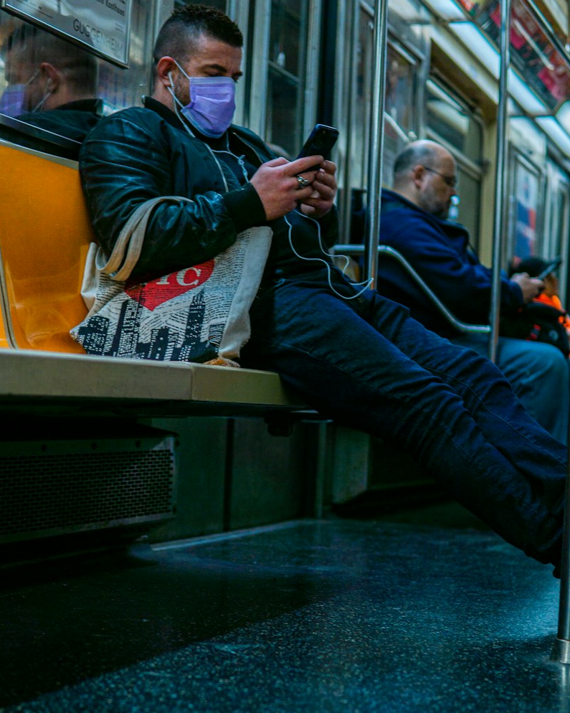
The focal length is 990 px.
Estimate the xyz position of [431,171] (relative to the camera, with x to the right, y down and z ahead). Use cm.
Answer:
(65, -82, 435)

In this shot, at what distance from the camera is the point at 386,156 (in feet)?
16.1

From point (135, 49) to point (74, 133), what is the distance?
472 millimetres

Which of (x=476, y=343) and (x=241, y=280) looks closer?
(x=241, y=280)

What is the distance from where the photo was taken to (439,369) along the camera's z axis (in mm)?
2431

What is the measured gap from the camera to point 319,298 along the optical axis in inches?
89.4

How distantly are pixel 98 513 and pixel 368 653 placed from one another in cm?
101

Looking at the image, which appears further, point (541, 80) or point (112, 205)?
point (541, 80)

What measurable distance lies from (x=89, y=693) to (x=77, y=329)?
1.00 m

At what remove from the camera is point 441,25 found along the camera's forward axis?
561cm

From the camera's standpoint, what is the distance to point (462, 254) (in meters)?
4.14

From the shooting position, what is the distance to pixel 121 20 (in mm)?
2865

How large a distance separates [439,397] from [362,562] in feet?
2.77

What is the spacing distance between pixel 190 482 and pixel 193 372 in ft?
4.63

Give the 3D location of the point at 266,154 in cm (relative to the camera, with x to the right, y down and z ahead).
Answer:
(-5, -59, 286)

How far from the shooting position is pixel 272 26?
12.7 feet

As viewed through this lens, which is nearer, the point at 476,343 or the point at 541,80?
the point at 476,343

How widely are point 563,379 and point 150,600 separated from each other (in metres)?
2.14

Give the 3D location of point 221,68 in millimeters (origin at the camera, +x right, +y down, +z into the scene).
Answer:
(-171, -774, 2640)

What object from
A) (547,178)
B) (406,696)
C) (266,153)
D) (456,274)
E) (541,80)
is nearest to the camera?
(406,696)

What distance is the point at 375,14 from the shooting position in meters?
2.71

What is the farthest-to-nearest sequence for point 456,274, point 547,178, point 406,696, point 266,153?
point 547,178, point 456,274, point 266,153, point 406,696

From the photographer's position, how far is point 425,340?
251 centimetres
